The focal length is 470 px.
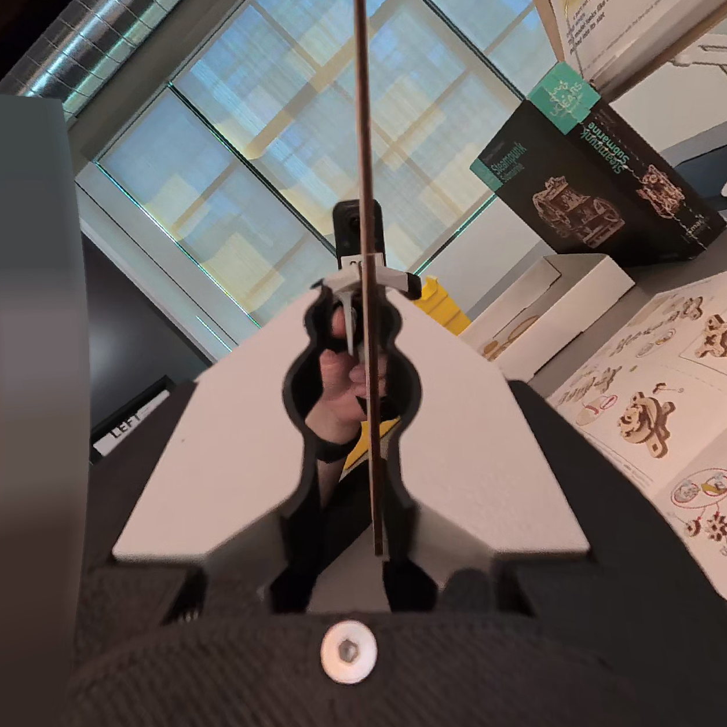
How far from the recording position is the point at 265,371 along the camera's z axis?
97 mm

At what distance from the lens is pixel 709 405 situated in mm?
214

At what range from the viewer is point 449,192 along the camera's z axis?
301.0 cm

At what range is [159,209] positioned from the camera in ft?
10.09

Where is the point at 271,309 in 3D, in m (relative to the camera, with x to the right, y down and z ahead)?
(-0.647, -0.394, 3.170)

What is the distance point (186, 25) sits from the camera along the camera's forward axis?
2743 mm

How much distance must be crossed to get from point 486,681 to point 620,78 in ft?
1.35

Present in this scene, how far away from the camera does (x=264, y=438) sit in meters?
0.08

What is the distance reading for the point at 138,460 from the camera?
0.08 metres

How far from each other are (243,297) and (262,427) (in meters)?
3.22

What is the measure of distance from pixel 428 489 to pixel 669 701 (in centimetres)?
3.5

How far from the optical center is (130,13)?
2.18 metres

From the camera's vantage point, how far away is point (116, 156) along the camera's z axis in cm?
301.8

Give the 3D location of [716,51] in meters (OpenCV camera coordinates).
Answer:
(0.258, -0.232, 0.330)

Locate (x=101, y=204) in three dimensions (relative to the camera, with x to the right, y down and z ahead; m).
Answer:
(-1.772, -1.084, 3.013)

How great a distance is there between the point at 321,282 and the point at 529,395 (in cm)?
24.6
